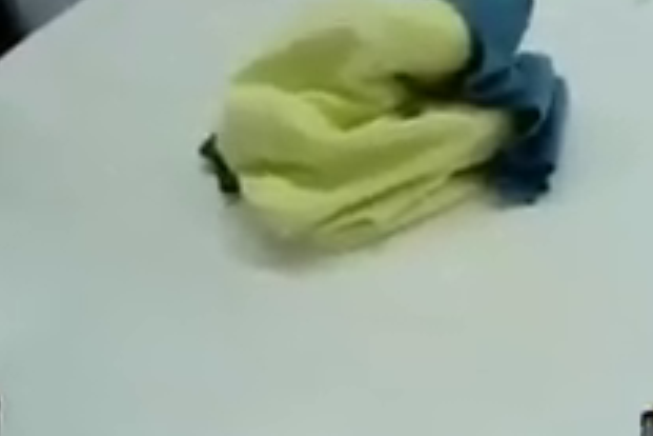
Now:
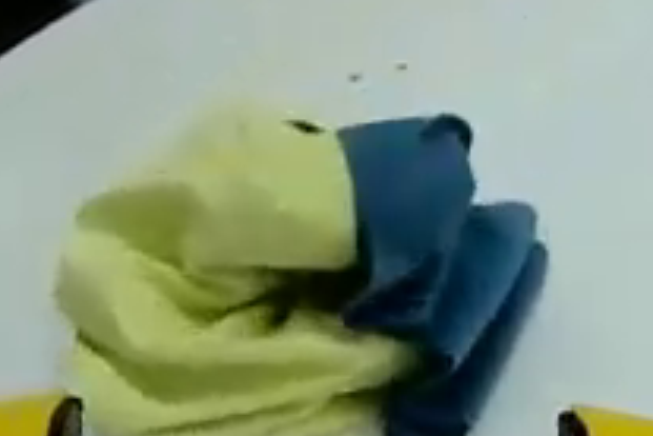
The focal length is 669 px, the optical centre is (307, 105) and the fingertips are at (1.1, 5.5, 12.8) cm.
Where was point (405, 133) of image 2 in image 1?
out of view
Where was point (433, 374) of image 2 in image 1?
[526, 130]
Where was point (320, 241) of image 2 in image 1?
[446, 43]
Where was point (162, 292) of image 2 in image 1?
[322, 112]
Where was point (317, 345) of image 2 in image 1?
[448, 118]
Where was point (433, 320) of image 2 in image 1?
[521, 91]
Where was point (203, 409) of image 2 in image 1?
[369, 186]
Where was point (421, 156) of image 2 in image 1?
out of view
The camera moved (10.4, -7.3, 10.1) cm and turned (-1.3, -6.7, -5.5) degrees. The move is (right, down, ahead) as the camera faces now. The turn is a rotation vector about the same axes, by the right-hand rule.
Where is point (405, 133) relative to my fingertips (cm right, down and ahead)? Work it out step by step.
Match in image 1: out of view, so can't triangulate
Depth by eye ≈ 22.9 cm
Right of the camera = (x - centre x) × depth / focal length = (405 - 307) × 22.9 / 669 = 3.4 cm
Down from the camera = (y - centre y) × depth / focal length = (133 - 105) × 22.9 / 669 = 1.0 cm
From the fingertips = (right, down, depth) - fingertips = (3.4, 1.0, 22.9) - (1.1, 5.5, 12.8) = (2.3, -4.5, 10.1) cm
Is that point where the fingertips would close? no
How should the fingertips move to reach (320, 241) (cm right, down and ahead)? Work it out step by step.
Match in image 1: (446, 43)
Lens distortion: small
With the camera's turn undone = (446, 43) rotated by (1.3, 6.7, 5.5) degrees = (537, 43)
Shift in x = 537 - 320 = 217 px
Pixels from centre = 537 - 307 = 230 px
Depth = (focal length × move right - pixels from centre × move ahead) / shift = (669 × 10.4 - 230 × 10.1) / 217 = (6957.6 - 2323) / 217 = 4634.6 / 217 = 21.4 cm
Right of the camera = (x - centre x) × depth / focal length = (320 - 307) × 21.4 / 669 = 0.4 cm
Down from the camera = (y - centre y) × depth / focal length = (241 - 105) × 21.4 / 669 = 4.4 cm
From the fingertips = (right, down, depth) - fingertips = (0.4, 4.4, 21.4) - (1.1, 5.5, 12.8) = (-0.7, -1.1, 8.6) cm
Is that point where the fingertips would close? no
